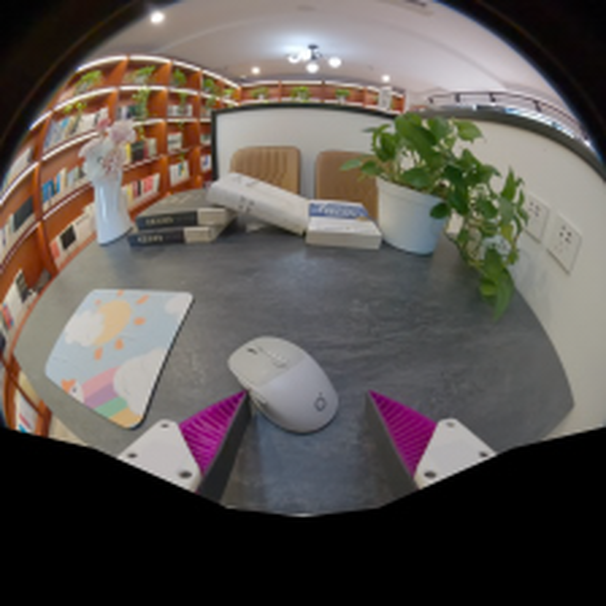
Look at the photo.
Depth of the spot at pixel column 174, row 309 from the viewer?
about 28.2 centimetres
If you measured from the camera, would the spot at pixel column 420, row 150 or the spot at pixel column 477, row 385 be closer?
the spot at pixel column 477, row 385
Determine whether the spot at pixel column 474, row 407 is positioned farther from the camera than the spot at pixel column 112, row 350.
no
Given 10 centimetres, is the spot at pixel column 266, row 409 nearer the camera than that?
no
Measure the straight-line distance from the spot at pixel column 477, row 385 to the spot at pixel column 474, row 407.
about 3.2 centimetres
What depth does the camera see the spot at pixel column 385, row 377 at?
about 22.2 centimetres
